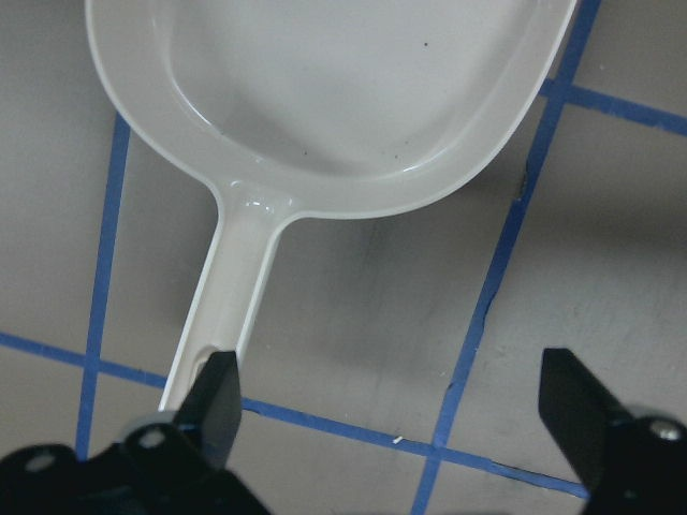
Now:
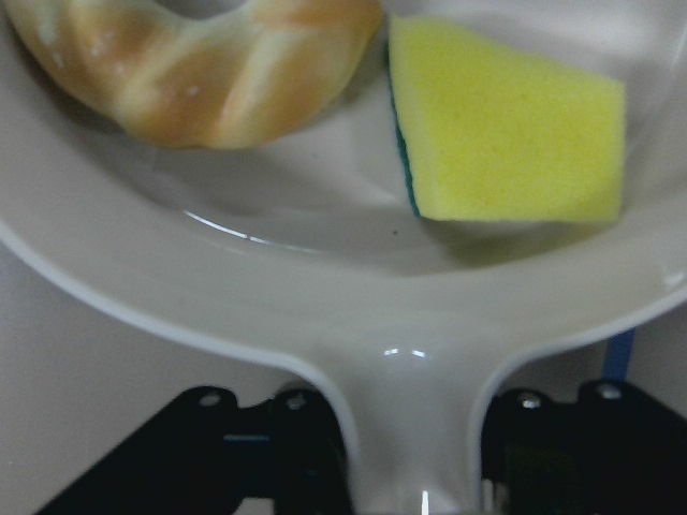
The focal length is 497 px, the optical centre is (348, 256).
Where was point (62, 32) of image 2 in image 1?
out of view
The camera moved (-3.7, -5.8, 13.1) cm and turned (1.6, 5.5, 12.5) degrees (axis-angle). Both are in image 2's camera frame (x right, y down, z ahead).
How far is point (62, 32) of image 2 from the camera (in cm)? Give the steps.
In image 1: out of view, so can't triangulate
Depth by eye: about 13.1 cm
